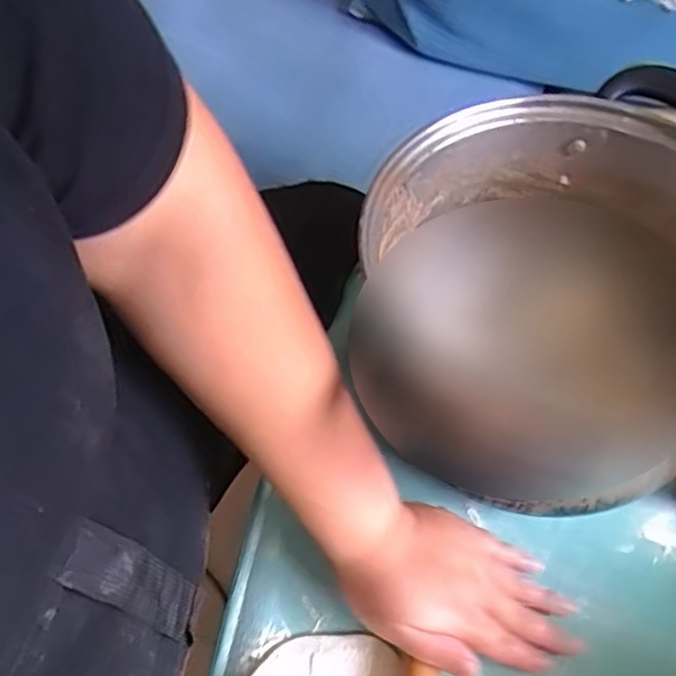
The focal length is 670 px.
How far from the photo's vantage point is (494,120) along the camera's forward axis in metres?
0.465

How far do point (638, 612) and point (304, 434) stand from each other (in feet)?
0.833

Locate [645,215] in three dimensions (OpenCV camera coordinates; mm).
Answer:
(221, -85, 489)

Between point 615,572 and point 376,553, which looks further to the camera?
point 615,572

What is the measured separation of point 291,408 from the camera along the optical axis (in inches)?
13.51

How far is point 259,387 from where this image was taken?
335mm

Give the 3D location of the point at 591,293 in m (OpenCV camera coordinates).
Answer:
(0.205, -0.033, 0.543)

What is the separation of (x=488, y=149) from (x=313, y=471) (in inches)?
10.47

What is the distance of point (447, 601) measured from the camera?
36.4 cm

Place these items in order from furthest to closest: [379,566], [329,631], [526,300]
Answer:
[526,300] → [329,631] → [379,566]

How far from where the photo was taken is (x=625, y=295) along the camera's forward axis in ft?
1.727

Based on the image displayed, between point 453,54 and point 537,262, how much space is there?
37.4 cm

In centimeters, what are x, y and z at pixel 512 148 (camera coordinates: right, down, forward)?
(12.3, -13.0, 48.8)

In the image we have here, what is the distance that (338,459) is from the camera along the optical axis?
1.170 feet

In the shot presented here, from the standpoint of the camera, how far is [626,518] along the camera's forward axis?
43.9 centimetres

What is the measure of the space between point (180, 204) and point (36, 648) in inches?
7.49

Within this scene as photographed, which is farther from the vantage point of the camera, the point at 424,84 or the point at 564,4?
the point at 424,84

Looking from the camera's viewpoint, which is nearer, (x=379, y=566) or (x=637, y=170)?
(x=379, y=566)

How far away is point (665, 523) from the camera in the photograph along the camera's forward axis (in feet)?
1.440

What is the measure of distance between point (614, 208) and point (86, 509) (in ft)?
1.367

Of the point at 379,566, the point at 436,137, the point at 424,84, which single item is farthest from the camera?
the point at 424,84

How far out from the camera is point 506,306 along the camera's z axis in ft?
1.906

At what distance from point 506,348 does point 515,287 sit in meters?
0.057
